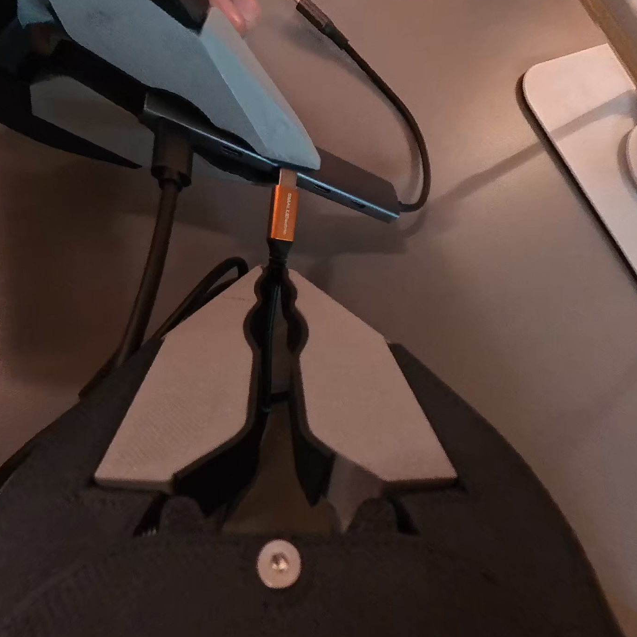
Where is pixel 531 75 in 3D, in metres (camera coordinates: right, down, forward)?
(0.149, -0.174, 0.280)

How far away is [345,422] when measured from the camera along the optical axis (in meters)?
0.076

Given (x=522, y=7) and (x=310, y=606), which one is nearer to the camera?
(x=310, y=606)

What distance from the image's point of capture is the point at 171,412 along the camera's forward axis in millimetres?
74

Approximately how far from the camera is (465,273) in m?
0.227

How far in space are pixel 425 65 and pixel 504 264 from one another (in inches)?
5.64

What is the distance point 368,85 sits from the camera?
0.235 m

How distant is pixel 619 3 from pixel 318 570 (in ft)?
0.828

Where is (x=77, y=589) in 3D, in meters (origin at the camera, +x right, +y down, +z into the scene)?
(-0.031, 0.034, 0.045)

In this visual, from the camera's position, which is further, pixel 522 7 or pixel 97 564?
pixel 522 7

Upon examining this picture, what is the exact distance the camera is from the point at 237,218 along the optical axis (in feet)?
0.610

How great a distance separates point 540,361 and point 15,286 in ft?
0.885

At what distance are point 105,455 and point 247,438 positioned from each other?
0.084 ft

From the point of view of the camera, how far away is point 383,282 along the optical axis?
207 mm

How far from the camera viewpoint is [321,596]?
0.158 feet

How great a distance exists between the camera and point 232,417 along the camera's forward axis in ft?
0.243

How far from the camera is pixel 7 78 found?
110 millimetres

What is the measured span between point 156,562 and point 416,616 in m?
0.033

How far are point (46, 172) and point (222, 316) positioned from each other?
0.435 ft

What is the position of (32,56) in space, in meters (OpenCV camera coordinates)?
(-0.096, -0.087, 0.112)
